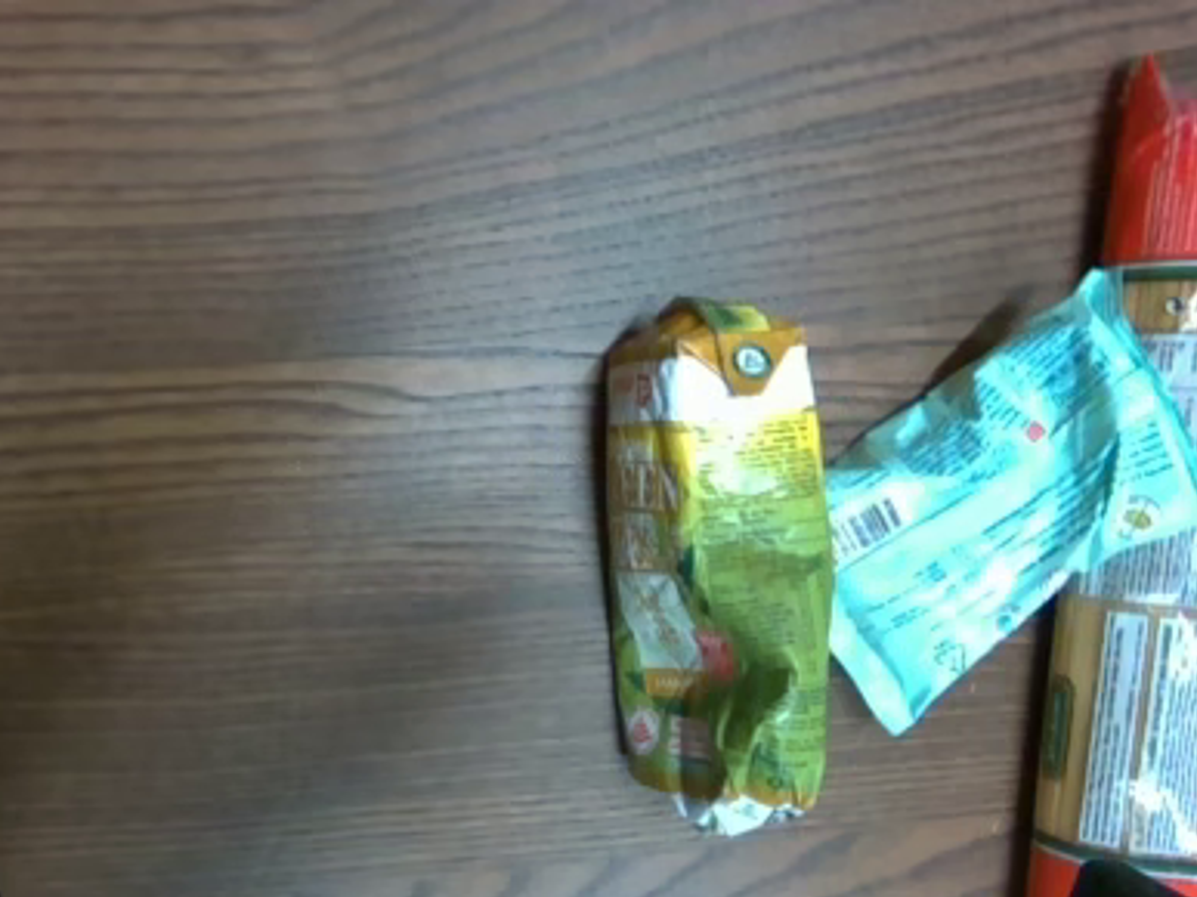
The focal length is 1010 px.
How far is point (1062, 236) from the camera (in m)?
0.314
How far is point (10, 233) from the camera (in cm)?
27.5
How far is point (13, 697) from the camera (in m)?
0.290
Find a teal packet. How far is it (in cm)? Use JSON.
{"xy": [1028, 474], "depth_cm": 29.6}
